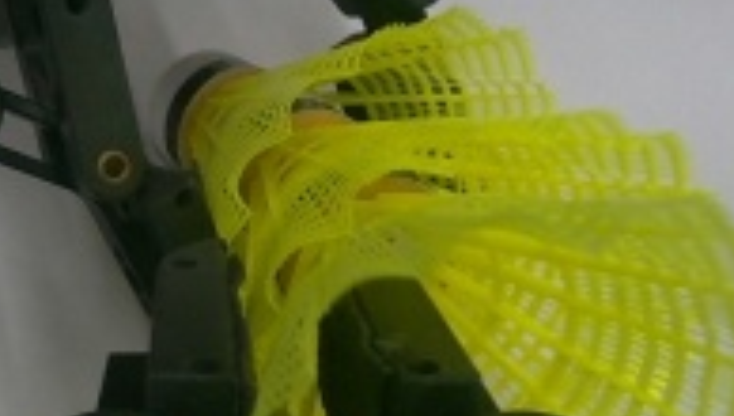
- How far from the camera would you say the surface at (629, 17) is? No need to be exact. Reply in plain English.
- It's 272 millimeters away.
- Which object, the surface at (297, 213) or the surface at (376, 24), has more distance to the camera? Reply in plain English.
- I'd go with the surface at (376, 24).
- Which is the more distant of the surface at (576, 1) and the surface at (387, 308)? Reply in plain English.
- The surface at (576, 1) is further.
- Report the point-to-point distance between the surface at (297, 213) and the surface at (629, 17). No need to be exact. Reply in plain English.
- 193 millimeters
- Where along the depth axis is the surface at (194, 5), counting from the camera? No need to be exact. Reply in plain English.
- Estimated at 203 millimeters.
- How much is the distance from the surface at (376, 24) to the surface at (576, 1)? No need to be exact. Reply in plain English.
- Straight line: 138 millimeters.
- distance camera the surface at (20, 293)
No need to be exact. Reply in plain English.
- It's about 149 millimeters away.
